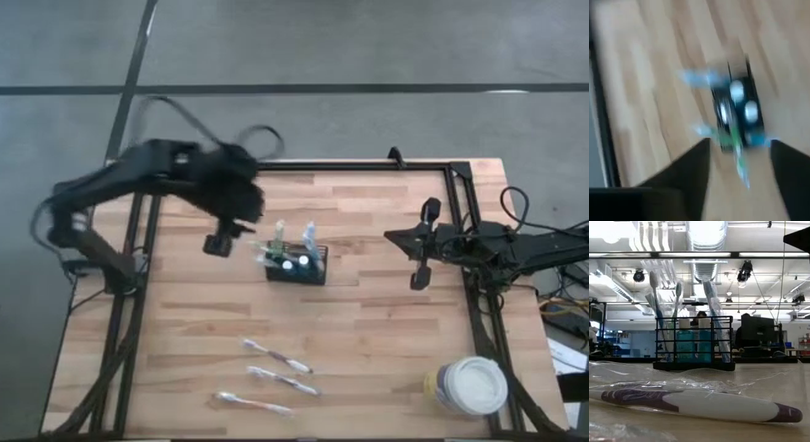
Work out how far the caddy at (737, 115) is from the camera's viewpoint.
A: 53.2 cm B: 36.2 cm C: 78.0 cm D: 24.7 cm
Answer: B: 36.2 cm
